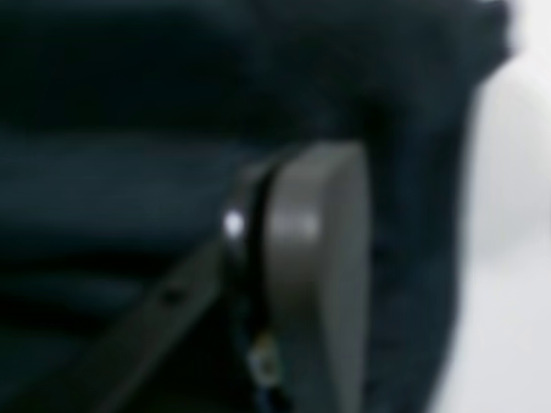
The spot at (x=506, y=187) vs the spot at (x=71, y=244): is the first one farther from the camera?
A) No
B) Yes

B

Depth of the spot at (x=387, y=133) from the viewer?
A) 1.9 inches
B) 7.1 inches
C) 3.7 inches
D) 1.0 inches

B

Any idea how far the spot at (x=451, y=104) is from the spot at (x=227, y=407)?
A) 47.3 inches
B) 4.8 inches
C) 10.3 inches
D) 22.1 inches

B

